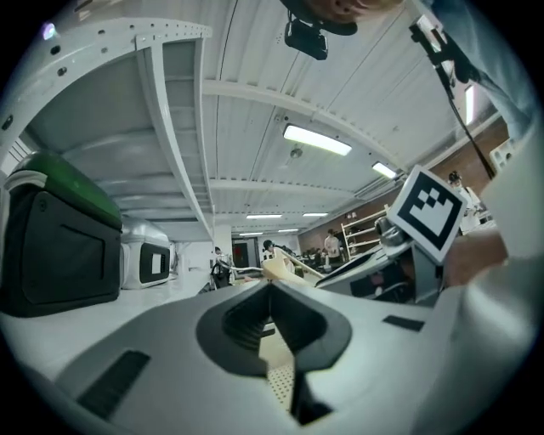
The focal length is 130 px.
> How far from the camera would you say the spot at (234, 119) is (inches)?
Its depth is about 56.9 in.
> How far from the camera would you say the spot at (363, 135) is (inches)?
Its depth is about 64.7 in.
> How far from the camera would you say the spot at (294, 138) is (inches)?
Its depth is about 59.0 in.
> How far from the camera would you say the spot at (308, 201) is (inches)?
Its depth is about 173.7 in.
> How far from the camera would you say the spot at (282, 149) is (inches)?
Its depth is about 82.8 in.
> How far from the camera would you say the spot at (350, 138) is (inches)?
Its depth is about 74.8 in.
